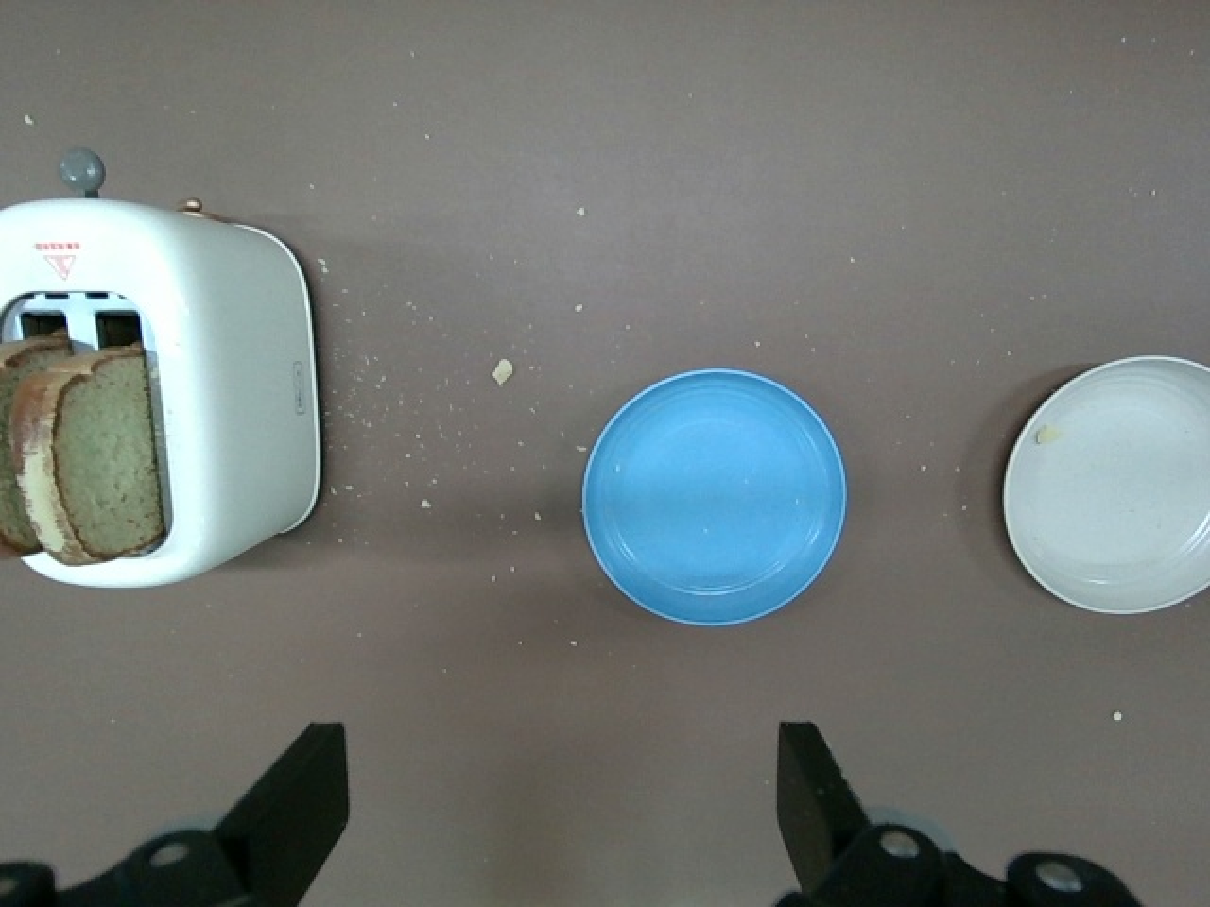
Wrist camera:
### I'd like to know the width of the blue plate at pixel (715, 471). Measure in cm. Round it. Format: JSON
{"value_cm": 20}

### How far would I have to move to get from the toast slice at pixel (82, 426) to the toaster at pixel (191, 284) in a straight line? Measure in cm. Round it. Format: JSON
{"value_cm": 10}

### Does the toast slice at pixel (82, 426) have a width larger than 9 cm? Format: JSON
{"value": false}

